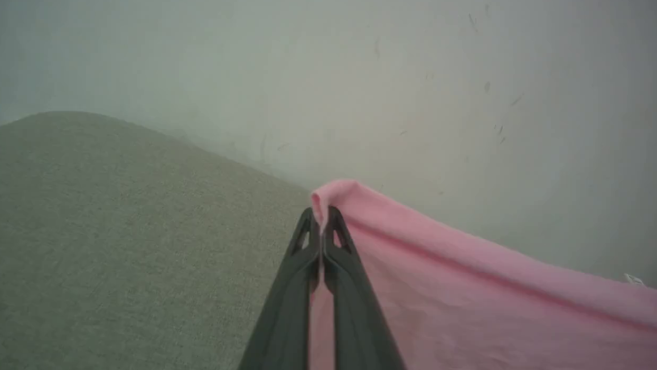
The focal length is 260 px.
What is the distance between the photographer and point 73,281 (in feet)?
0.620

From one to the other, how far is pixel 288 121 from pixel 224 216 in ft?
0.823

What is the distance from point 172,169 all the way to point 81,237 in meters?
0.132

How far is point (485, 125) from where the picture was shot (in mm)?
467

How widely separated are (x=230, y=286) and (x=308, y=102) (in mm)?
337

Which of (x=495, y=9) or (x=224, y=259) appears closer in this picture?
(x=224, y=259)

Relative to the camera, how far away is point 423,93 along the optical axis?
0.444 metres

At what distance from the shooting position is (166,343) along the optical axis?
0.183 m

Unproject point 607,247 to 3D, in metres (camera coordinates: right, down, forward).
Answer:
(0.693, 0.155, 0.616)

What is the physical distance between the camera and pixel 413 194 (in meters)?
0.565

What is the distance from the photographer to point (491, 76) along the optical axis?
16.50 inches

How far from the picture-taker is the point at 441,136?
486 mm

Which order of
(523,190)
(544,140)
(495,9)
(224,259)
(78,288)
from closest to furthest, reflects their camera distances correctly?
(78,288) → (224,259) → (495,9) → (544,140) → (523,190)

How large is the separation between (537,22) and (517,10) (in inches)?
1.50

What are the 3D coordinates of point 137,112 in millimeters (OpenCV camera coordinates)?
(-377, -142, 498)

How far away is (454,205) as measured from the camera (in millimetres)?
574

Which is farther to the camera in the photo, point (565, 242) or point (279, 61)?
point (565, 242)

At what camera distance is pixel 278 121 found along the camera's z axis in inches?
19.34

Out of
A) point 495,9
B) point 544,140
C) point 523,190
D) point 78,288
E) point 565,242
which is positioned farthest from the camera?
point 565,242

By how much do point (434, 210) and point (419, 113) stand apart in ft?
0.768

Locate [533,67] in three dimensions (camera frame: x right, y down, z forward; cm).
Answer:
(33.4, -19.1, 40.7)

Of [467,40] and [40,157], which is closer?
[40,157]

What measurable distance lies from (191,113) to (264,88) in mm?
158
